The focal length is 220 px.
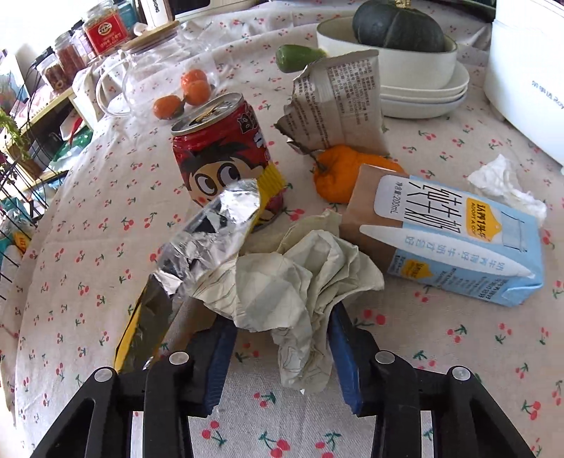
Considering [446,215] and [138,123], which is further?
[138,123]

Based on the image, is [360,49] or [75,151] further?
[75,151]

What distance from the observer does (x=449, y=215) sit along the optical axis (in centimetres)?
11.1

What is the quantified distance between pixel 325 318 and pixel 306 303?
0.044ft

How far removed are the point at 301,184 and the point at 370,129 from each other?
0.07 meters

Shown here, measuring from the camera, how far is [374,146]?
16.7cm

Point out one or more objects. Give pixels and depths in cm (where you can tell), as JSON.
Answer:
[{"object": "red can", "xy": [226, 152], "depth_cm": 13.1}, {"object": "crumpled paper wad", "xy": [293, 292], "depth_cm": 9.0}, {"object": "tissue", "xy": [504, 183]}, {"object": "tangerine", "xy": [338, 173], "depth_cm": 16.4}, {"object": "torn paper packet", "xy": [338, 102], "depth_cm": 13.5}, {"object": "foil-lined yellow wrapper", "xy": [208, 240], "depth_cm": 9.6}]

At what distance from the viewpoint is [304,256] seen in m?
0.10

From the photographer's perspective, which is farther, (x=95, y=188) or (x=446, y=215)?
(x=95, y=188)

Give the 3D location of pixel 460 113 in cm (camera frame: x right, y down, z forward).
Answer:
(19.6, -13.6, 21.2)

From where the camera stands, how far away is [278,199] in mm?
176

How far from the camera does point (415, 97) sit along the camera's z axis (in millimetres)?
178

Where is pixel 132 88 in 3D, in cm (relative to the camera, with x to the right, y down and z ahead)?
(-20.6, -20.4, 26.7)

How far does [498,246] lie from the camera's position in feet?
0.31

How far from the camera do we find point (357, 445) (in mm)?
96

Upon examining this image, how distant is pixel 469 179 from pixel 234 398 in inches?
7.83

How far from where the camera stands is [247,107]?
0.429 feet

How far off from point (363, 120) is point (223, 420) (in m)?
0.20
